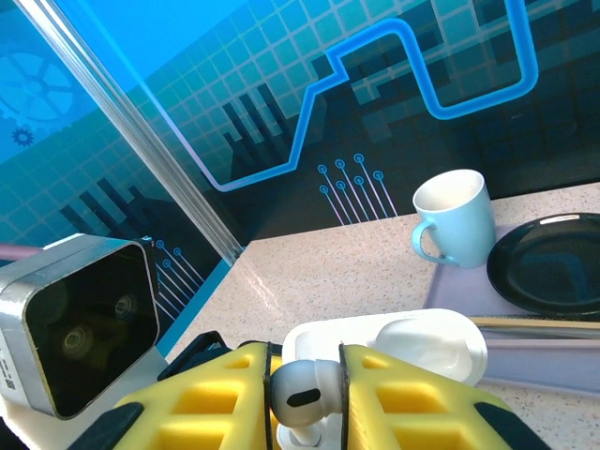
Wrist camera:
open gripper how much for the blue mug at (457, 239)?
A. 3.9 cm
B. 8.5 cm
B
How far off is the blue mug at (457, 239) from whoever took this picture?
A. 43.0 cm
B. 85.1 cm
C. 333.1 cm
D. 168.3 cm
A
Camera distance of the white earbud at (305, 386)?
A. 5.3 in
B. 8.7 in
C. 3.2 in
C
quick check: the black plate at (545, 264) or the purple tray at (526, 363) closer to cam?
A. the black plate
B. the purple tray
B
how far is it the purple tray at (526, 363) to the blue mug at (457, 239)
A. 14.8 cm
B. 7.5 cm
A
